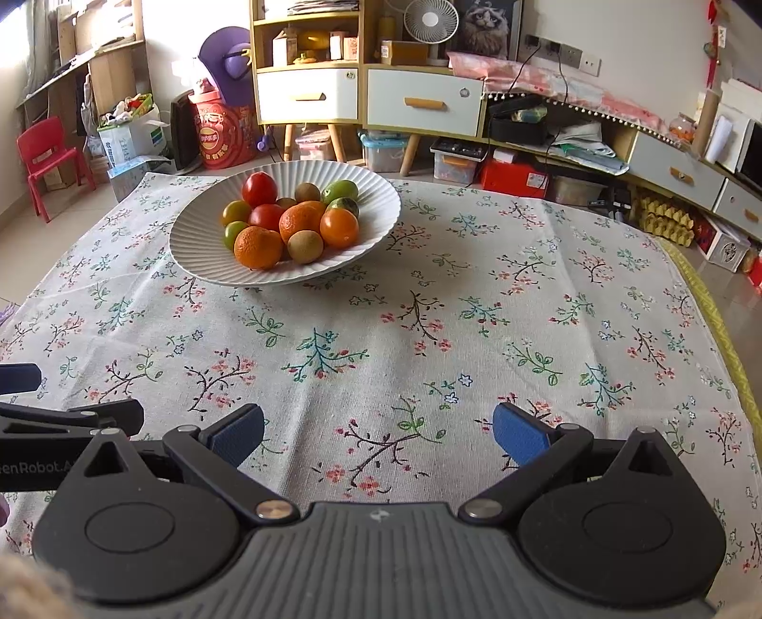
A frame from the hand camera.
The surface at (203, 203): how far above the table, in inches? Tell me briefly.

It's 1.6 inches up.

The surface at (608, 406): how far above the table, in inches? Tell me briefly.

It's 0.0 inches up.

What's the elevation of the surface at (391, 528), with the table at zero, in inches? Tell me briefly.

Its height is 5.0 inches.

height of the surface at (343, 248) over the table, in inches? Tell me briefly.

Its height is 1.1 inches.

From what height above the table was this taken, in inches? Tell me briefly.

The camera is at 7.3 inches.

